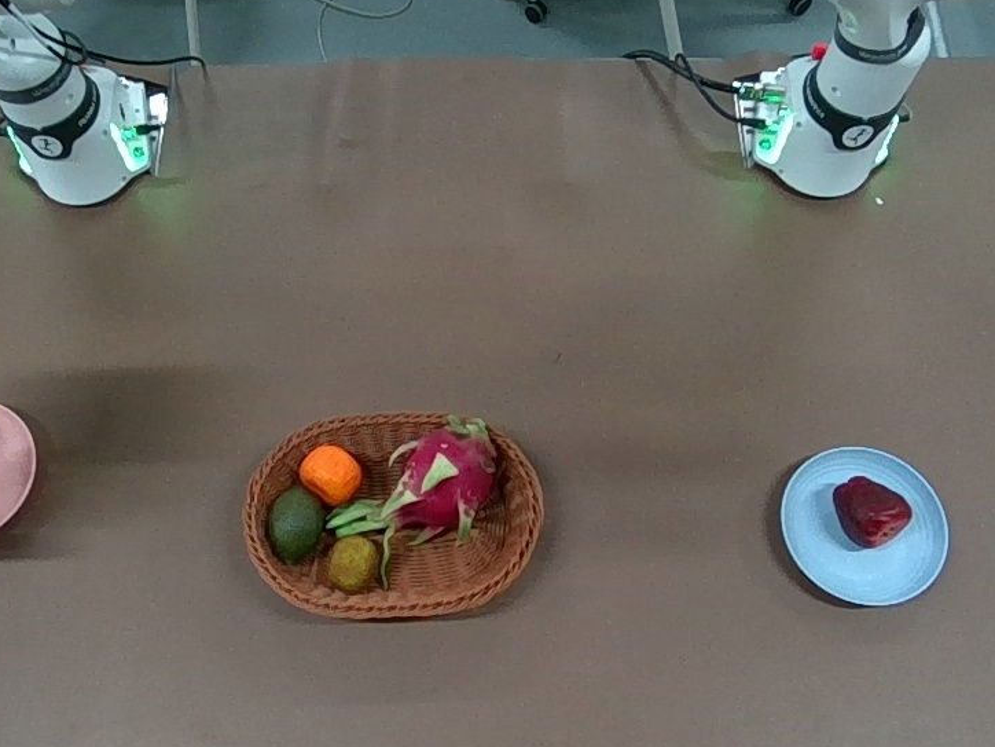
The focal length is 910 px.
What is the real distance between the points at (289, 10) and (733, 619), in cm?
220.4
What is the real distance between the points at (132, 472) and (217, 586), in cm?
19.2
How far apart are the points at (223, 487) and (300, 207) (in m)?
0.430
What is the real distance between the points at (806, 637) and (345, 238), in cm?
79.8
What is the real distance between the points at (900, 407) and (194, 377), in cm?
91.9
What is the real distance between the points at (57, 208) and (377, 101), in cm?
48.8
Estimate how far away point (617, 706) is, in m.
1.039
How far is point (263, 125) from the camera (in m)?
1.339
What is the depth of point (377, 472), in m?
1.123
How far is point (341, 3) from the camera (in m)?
2.512
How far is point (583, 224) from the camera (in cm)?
127.1
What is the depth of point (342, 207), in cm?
128.1
